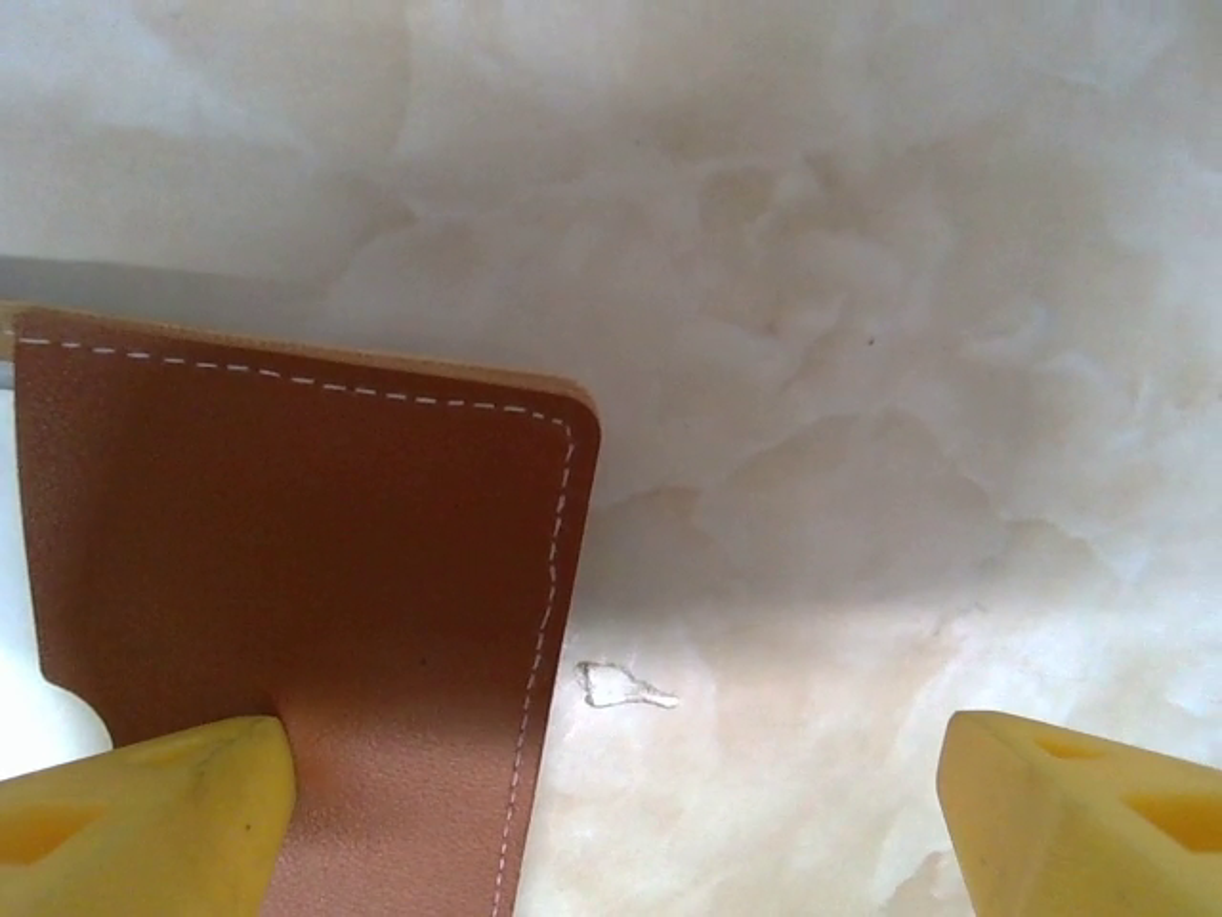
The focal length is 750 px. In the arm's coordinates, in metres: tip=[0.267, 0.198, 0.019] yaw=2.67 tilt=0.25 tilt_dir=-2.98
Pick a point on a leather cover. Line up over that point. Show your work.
Leather cover: at (329, 543)
Where the gripper would land: (595, 688)
Offset right in the image ≈ -0.032 m
Offset up in the image ≈ 0.027 m
Image right, in the arm's axes = (cos(yaw), sin(yaw)) = (cos(2.67), sin(2.67)) = (-0.891, 0.454)
Image up, in the arm's axes = (-sin(yaw), cos(yaw)) = (-0.454, -0.891)
Move = offset right × image right + offset up × image up = -0.032 × (-0.891, 0.454) + 0.027 × (-0.454, -0.891) = (0.016, -0.039) m
New position = tip + move = (0.267, 0.198) + (0.016, -0.039) = (0.283, 0.159) m
Length of the move = √(0.016² + (-0.039)²) = 0.042 m
Already lined up (within 0.02 m)? 0.042 ≥ 0.02, so no
